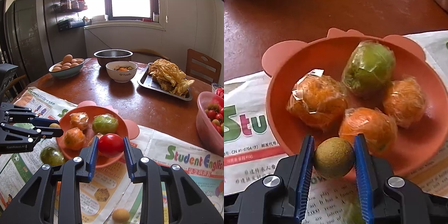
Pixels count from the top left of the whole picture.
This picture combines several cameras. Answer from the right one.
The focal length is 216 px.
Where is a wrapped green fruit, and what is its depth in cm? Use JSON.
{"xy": [368, 69], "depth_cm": 16.7}
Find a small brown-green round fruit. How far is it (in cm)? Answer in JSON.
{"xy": [333, 158], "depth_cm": 10.6}
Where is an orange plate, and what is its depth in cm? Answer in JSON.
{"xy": [437, 91], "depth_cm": 18.5}
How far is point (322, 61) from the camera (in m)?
0.197
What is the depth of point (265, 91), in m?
0.183
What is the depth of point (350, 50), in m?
0.206
